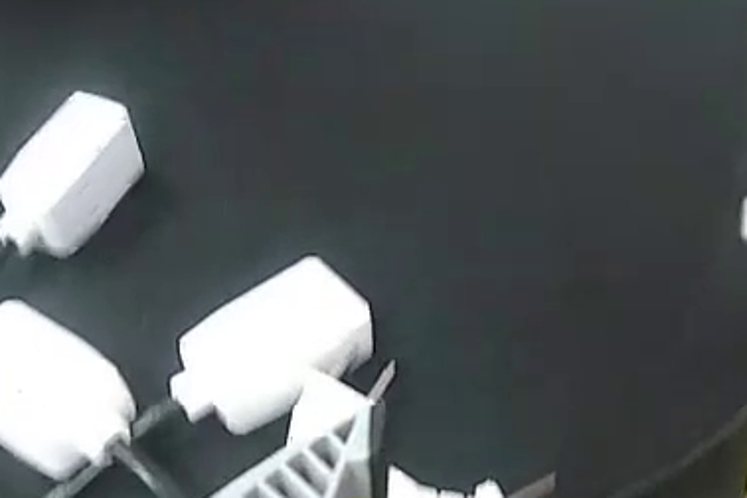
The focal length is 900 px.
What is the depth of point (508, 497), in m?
0.24
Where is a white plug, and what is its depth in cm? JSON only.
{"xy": [60, 188], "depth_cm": 28.4}
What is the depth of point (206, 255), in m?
0.29
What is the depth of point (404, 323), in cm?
27.9
